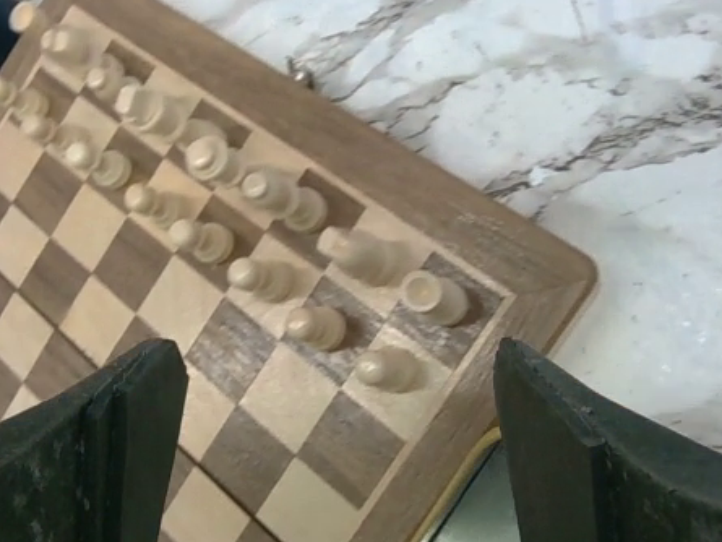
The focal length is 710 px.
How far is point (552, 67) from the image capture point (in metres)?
0.270

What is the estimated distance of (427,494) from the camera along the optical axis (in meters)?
0.237

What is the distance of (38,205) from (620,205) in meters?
0.250

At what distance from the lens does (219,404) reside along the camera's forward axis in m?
0.271

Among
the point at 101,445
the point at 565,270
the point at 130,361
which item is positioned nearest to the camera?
the point at 101,445

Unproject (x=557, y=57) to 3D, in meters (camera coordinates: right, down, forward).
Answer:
(0.075, -0.082, 0.269)

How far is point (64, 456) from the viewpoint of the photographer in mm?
91

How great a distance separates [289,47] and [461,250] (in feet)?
0.435

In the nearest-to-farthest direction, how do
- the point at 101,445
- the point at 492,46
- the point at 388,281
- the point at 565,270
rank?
1. the point at 101,445
2. the point at 565,270
3. the point at 388,281
4. the point at 492,46

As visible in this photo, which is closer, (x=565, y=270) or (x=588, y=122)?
(x=565, y=270)

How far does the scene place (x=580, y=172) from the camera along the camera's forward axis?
0.260m

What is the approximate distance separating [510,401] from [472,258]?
11.4 centimetres

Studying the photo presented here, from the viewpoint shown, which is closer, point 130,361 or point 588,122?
point 130,361

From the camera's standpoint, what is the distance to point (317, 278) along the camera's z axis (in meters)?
0.264

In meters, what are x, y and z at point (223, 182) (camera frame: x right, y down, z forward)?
(-0.048, -0.031, 0.244)

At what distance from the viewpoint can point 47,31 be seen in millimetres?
283

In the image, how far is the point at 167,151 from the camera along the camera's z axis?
299 mm

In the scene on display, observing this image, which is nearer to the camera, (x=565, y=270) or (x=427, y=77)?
(x=565, y=270)

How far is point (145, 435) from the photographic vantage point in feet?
0.402

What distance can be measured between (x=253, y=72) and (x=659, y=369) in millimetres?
192

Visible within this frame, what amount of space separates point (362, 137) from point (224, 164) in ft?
0.189

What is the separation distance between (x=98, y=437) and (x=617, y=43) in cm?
23.6

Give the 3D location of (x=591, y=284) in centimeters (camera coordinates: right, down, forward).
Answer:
(7.6, 0.5, 23.1)
